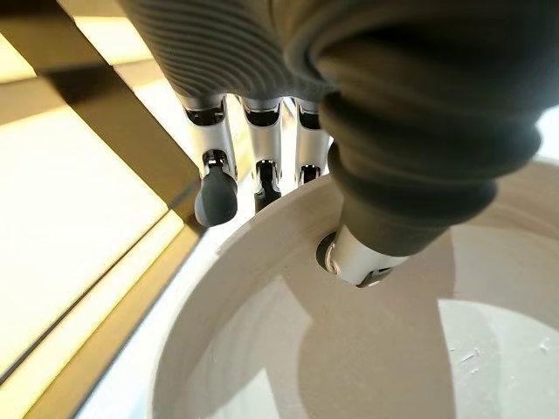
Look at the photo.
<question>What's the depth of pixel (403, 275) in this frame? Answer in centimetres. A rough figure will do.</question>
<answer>Estimated at 14 centimetres.</answer>
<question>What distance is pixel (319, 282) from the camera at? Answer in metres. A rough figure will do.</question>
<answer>About 0.14 metres from the camera.</answer>
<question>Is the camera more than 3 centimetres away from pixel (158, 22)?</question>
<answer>yes</answer>
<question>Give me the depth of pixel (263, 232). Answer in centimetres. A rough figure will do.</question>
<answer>The camera is 11 centimetres from pixel (263, 232).</answer>
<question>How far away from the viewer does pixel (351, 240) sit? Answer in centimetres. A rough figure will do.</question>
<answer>9 centimetres, roughly.</answer>
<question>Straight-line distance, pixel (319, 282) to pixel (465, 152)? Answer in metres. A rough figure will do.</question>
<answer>Close to 0.10 metres.</answer>
